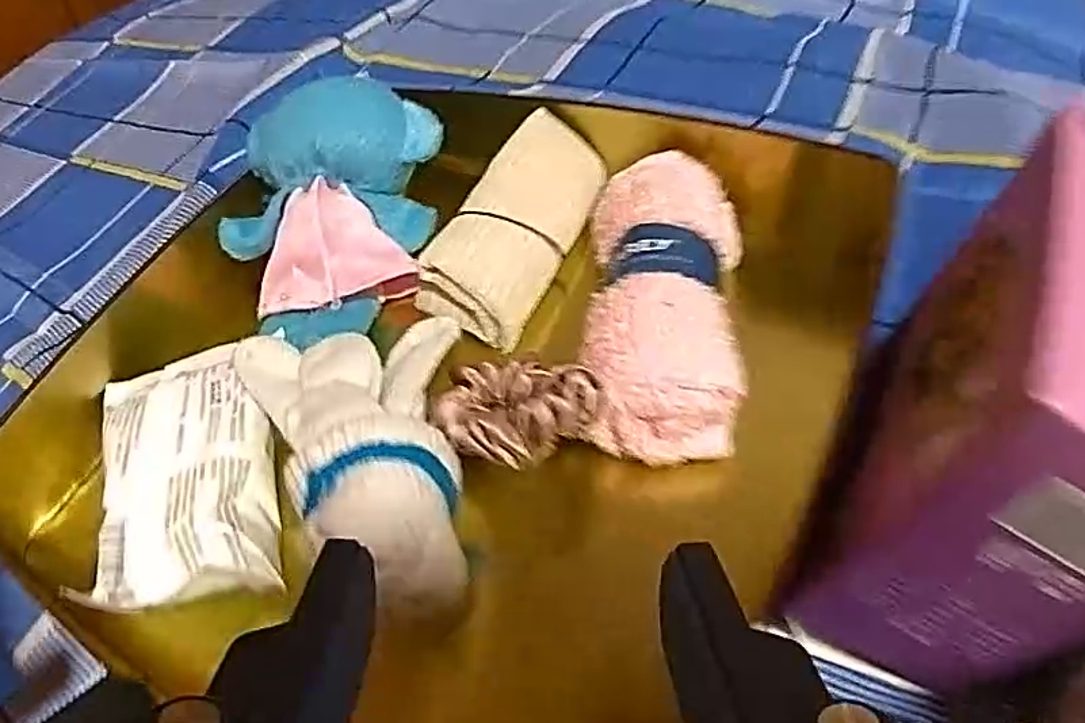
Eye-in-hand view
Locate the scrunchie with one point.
[515, 406]

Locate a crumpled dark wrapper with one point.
The camera can't see the crumpled dark wrapper from here.

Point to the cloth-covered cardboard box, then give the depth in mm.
This image doesn't seem to have a cloth-covered cardboard box in it.

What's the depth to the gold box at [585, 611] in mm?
about 244 millimeters

